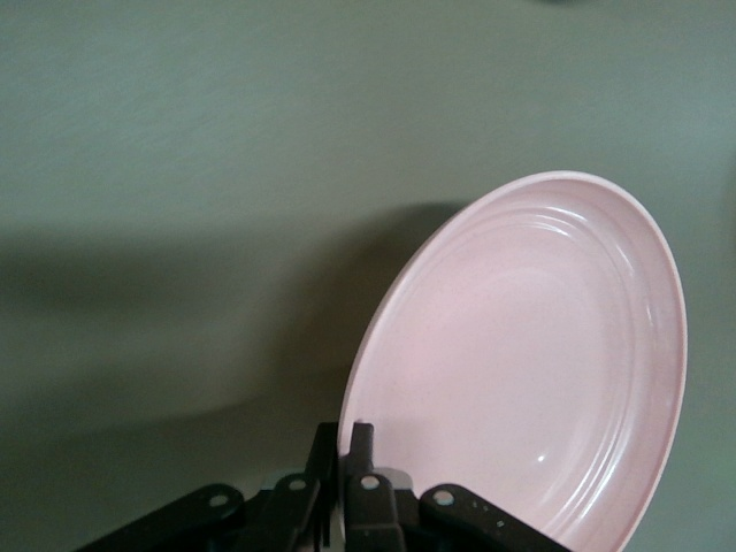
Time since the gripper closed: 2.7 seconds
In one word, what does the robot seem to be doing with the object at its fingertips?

Holding

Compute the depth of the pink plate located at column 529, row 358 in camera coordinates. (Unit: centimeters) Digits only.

18.4

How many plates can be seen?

One plate

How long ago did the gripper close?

The gripper closed 2.7 seconds ago.

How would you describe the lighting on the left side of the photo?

Dim, with soft dark shadows

